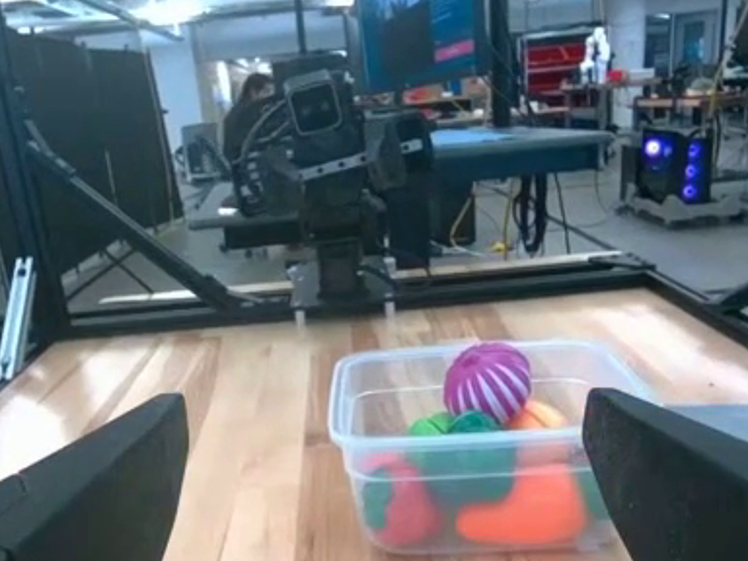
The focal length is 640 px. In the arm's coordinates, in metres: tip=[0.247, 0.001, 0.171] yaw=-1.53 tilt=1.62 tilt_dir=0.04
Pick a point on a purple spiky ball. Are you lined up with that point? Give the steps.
Purple spiky ball: pixel (486, 374)
Spot straight below the gripper: below the picture
Gap right in the picture ≈ 0.076 m
Gap up in the picture ≈ 0.244 m
Picture right, in the arm's axes = (cos(yaw), sin(yaw)) = (cos(-1.53), sin(-1.53)) = (0.041, -0.999)
Picture up, in the arm's axes = (-sin(yaw), cos(yaw)) = (0.999, 0.041)
Move = gap right * picture right + gap up * picture up = 0.076 * (0.041, -0.999) + 0.244 * (0.999, 0.041) = (0.247, -0.066) m
Goal = tip + move = (0.247, 0.001) + (0.247, -0.066) = (0.494, -0.065) m
Length of the move = sqrt(0.247^2 + (-0.066)^2) = 0.256 m
Lined up (within 0.02 m)? 0.256 >= 0.02, so no
